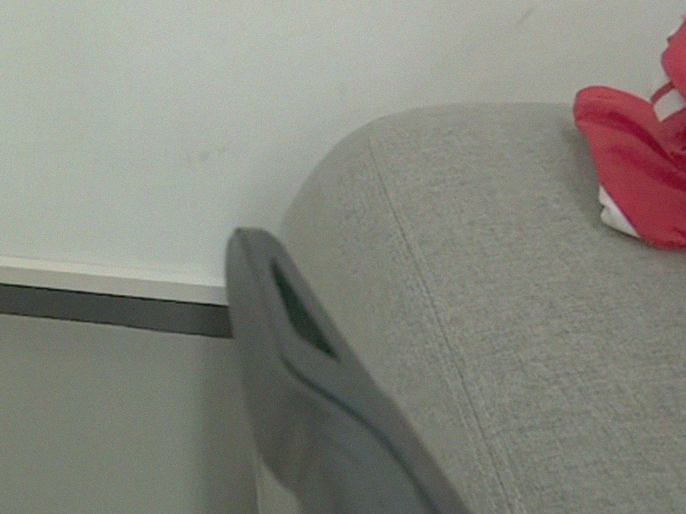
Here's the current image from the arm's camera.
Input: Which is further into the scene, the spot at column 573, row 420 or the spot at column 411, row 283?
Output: spot at column 411, row 283
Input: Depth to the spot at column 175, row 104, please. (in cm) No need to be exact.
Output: 64
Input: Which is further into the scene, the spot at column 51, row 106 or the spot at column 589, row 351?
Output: spot at column 51, row 106
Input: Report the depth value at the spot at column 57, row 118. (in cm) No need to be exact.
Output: 62
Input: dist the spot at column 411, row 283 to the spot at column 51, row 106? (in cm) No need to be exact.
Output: 38
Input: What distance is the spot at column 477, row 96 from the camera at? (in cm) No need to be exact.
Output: 68
